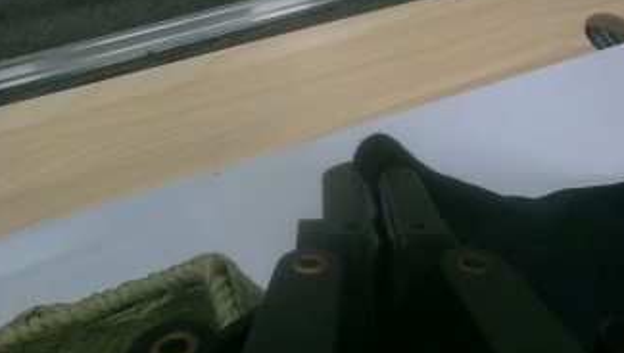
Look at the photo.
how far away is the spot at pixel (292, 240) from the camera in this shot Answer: roughly 9.7 inches
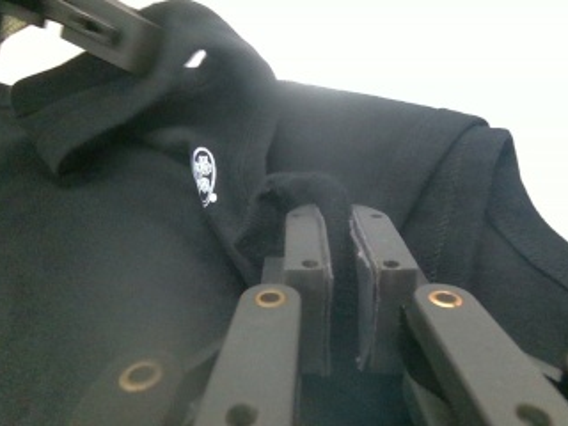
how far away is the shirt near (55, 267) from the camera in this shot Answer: roughly 6.3 inches
